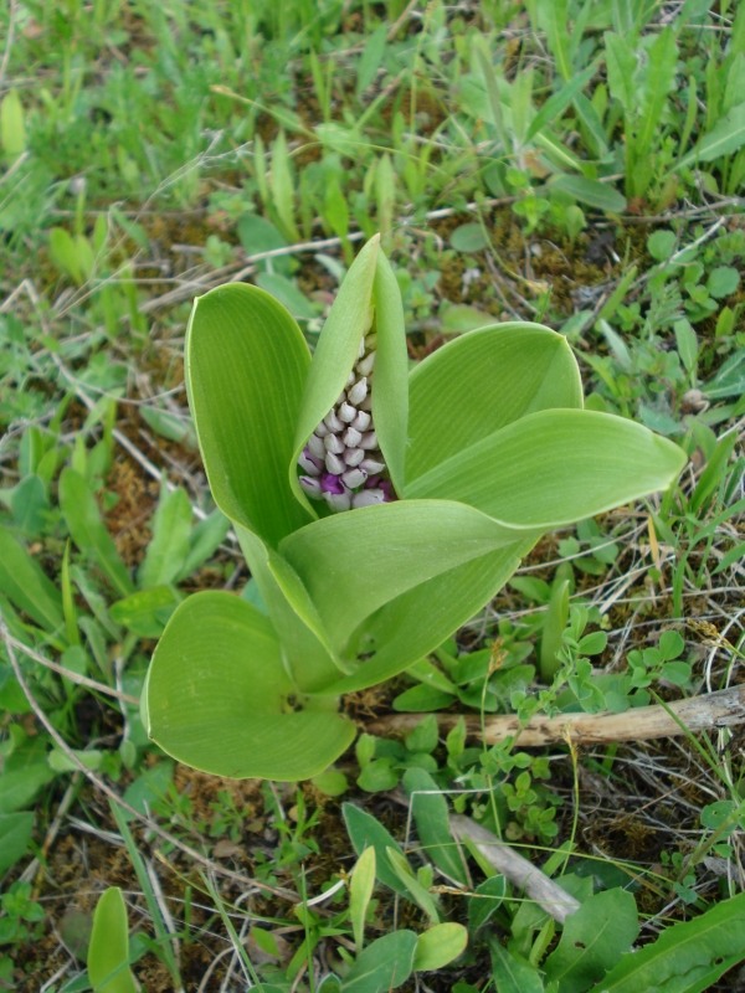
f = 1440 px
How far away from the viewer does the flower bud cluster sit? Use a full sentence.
The photo places the flower bud cluster at a depth of 52.0 cm.

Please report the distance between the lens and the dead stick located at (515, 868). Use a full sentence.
The camera sees the dead stick located at (515, 868) at a depth of 60.6 cm.

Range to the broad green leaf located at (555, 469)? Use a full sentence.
The broad green leaf located at (555, 469) lies at roughly 49.6 cm from the camera.

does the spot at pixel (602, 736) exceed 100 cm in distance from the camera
no

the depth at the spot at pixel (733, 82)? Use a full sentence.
The distance from the camera to the spot at pixel (733, 82) is 76.0 cm.

